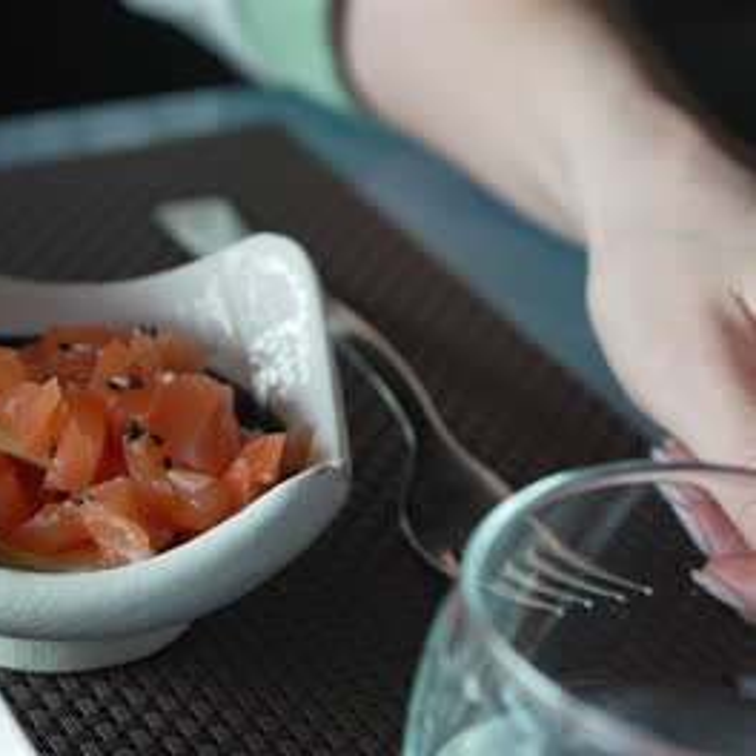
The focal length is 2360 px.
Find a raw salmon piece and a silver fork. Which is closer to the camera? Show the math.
Raw salmon piece: pixel (78, 445), depth ≈ 52.9 cm
Silver fork: pixel (430, 451), depth ≈ 60.6 cm
Depths: 52.9 < 60.6
Answer: raw salmon piece
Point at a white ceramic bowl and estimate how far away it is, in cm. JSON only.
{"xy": [81, 605], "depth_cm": 49.6}
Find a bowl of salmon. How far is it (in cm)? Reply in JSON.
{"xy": [110, 433], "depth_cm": 54.1}
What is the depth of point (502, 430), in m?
0.628
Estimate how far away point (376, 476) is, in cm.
60.6
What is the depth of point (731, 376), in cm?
54.4
